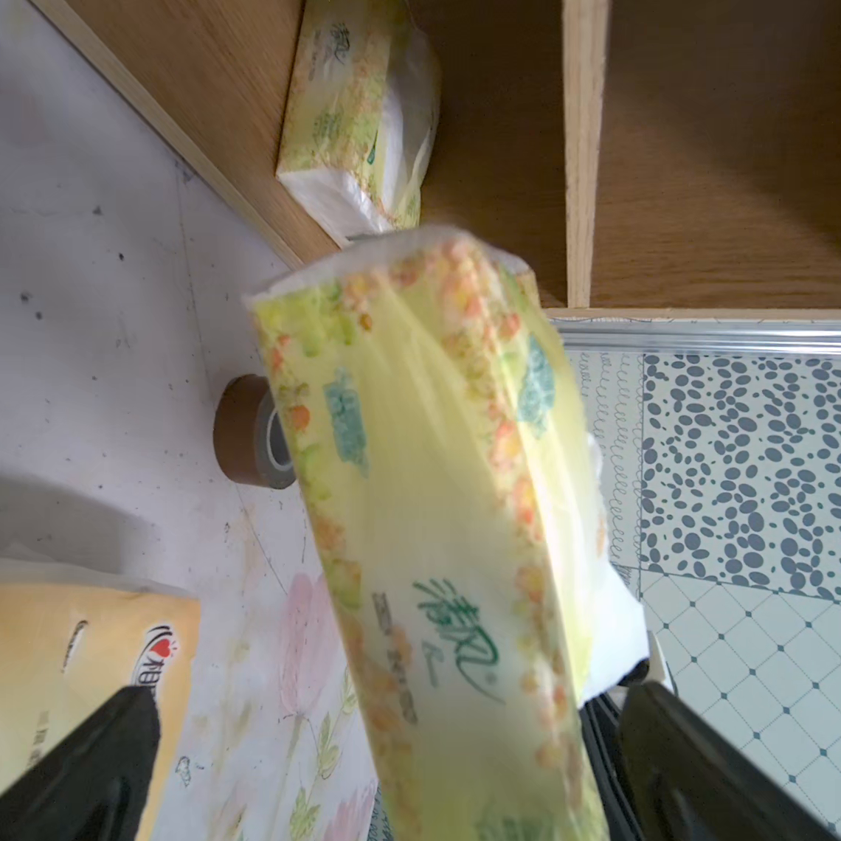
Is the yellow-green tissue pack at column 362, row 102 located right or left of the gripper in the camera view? Left.
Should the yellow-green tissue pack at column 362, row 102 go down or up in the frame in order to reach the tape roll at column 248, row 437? Down.
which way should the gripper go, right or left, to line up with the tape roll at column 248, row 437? Left.
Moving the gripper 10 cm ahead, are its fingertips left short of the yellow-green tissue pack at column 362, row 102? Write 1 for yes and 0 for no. 1
